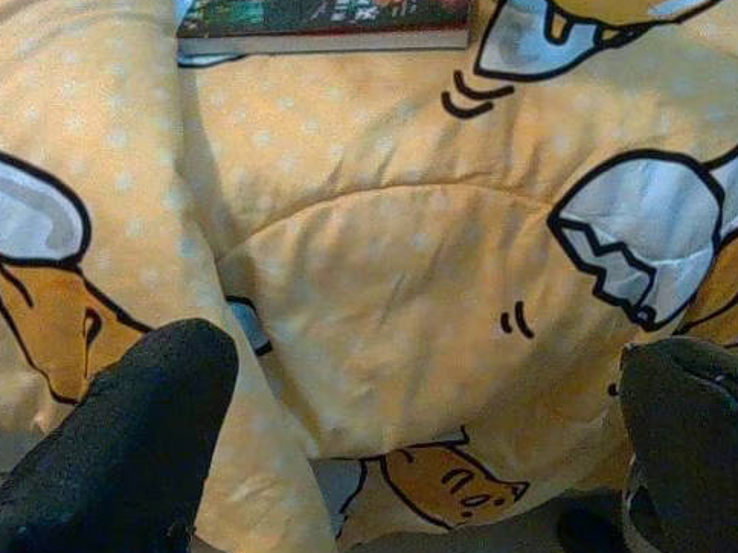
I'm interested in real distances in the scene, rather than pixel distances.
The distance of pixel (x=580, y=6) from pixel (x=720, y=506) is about 41 cm.
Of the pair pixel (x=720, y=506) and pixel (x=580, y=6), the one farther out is pixel (x=580, y=6).
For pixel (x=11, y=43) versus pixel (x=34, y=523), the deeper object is pixel (x=11, y=43).
